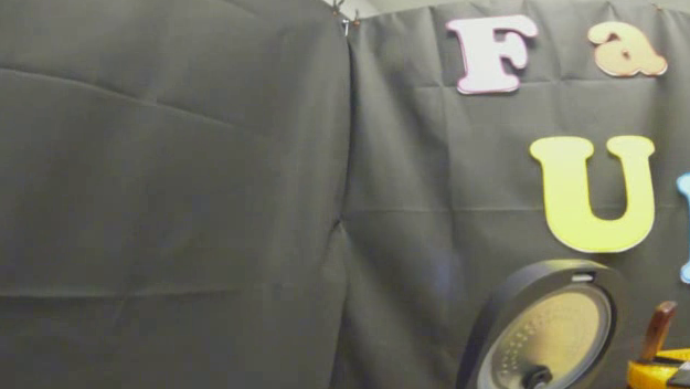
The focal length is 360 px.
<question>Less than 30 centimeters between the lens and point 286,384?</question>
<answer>no</answer>
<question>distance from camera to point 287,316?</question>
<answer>83.7 centimeters</answer>
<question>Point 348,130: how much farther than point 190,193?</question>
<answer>48.7 centimeters</answer>
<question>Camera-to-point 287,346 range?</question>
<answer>82.0 centimeters</answer>
